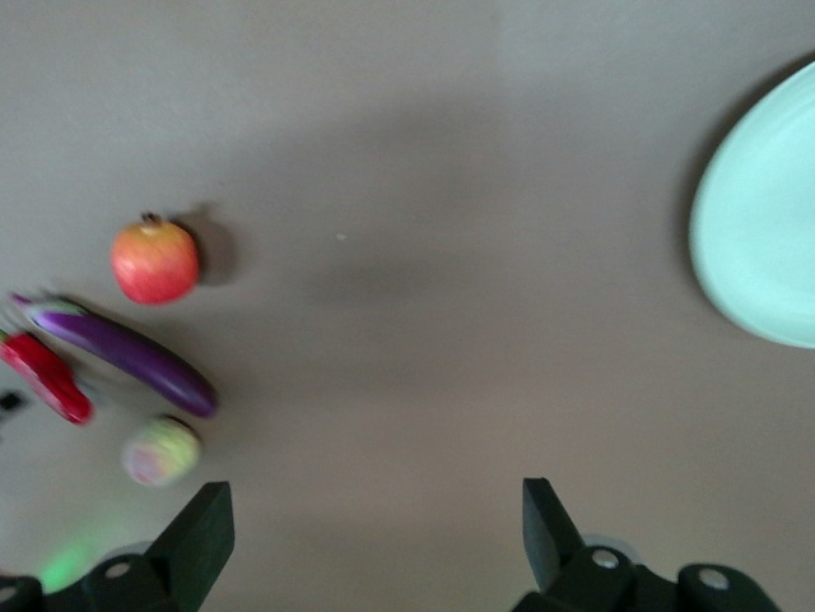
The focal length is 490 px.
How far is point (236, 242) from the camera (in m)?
0.48
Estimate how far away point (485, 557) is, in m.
0.59
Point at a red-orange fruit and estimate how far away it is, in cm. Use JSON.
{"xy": [155, 259], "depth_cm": 43.7}
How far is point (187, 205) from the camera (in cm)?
47.0
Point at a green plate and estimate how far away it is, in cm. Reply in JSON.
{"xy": [764, 217], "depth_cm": 36.4}
